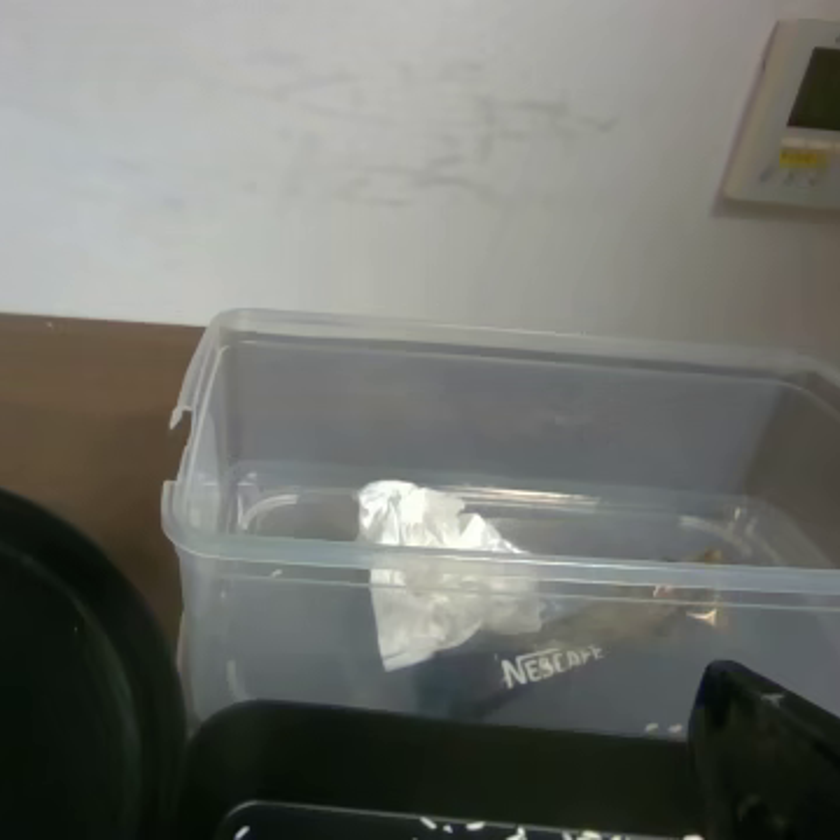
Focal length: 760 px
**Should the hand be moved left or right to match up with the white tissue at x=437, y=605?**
Right, as far as I can tell.

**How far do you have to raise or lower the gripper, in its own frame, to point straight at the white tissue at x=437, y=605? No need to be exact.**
Go 8 cm down.

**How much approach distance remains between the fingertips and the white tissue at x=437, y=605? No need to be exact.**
12 cm.

